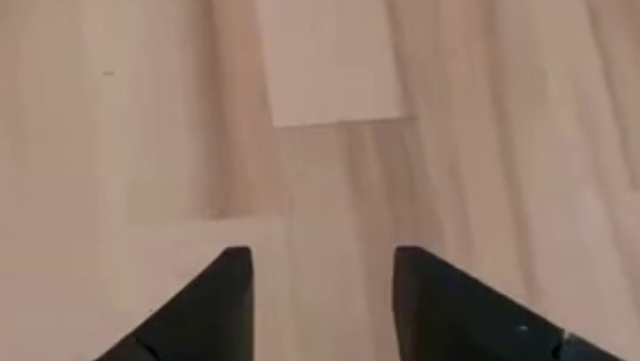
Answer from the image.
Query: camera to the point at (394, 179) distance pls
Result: About 8.4 inches.
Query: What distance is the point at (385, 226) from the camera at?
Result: About 8.2 inches.
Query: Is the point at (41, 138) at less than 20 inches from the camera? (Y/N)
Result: Y.
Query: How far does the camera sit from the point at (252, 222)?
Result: About 7.9 inches.
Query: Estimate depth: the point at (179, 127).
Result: About 8.1 inches.
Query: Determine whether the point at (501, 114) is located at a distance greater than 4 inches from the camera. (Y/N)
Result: Y.
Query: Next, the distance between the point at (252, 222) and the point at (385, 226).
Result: About 1.6 inches.
